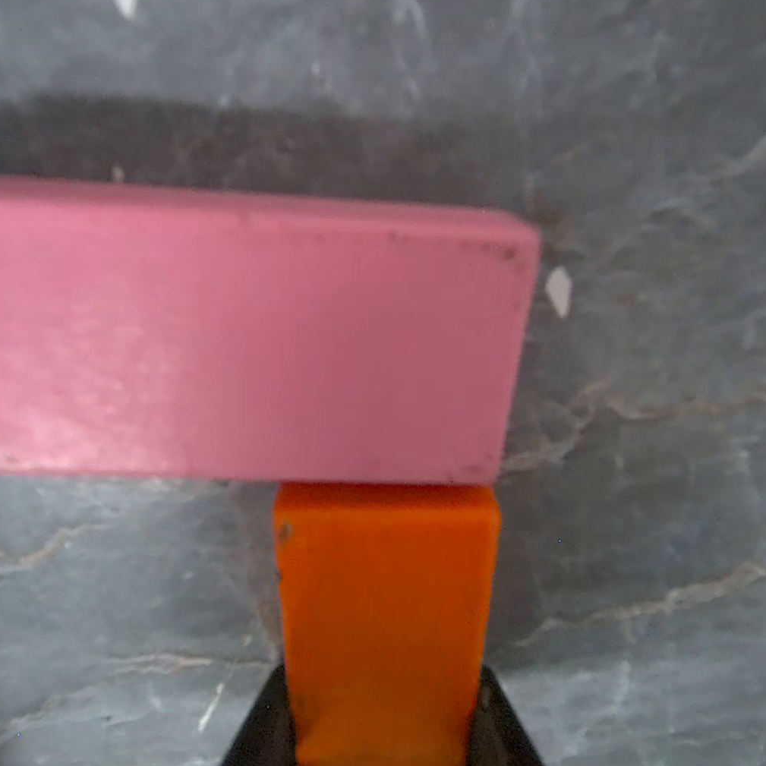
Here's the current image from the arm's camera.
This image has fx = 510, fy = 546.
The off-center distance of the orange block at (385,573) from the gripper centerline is 0.2 cm to the left.
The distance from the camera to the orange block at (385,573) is 6.9 cm.
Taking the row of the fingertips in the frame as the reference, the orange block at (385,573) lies above it.
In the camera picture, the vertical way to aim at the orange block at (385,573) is up.
